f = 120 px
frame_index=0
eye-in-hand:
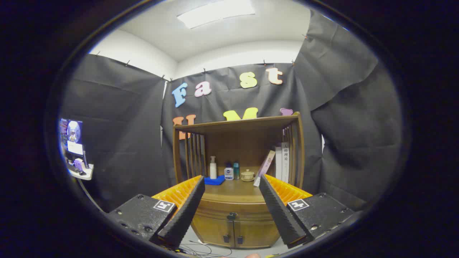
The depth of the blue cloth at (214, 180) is 25 inches.
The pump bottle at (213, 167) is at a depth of 29 inches.
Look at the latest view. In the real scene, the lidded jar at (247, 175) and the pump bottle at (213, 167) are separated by 9 inches, point to point.
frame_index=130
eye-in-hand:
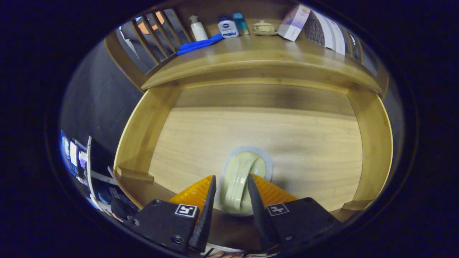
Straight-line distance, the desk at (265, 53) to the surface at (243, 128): 6 inches.
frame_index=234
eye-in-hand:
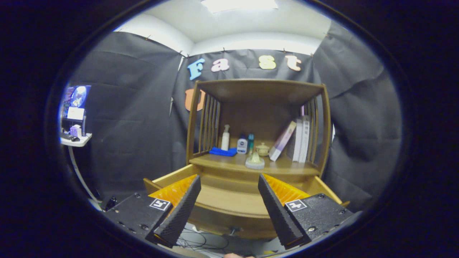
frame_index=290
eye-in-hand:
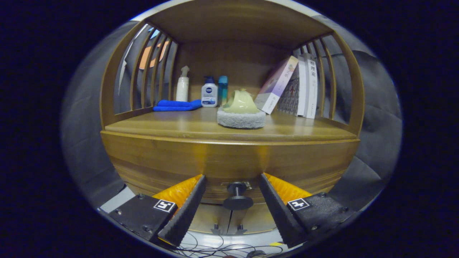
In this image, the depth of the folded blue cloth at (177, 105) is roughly 12 inches.
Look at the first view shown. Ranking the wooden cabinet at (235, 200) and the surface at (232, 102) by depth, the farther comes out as the surface at (232, 102).
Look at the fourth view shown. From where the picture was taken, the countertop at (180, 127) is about 6 inches away.
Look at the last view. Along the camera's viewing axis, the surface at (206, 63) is 15 inches out.
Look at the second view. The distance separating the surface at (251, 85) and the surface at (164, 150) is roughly 11 inches.
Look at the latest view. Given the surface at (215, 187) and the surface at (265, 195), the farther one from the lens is the surface at (215, 187).
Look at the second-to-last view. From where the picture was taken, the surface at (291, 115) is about 27 inches away.
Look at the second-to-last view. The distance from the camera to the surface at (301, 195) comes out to 3 inches.
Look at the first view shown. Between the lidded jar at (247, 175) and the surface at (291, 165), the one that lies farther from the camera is the lidded jar at (247, 175).
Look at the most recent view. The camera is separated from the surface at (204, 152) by 5 inches.
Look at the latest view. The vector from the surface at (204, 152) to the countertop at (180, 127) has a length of 2 inches.
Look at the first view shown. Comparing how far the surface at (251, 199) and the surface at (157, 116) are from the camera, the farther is the surface at (157, 116).
